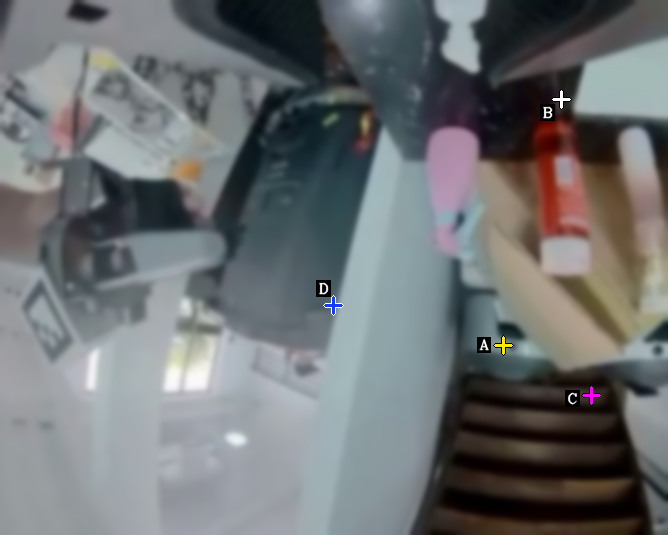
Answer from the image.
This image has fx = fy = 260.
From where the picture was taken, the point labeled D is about 93 cm away.
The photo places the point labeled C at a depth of 151 cm.
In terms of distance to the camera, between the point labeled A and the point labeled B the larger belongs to the point labeled A.
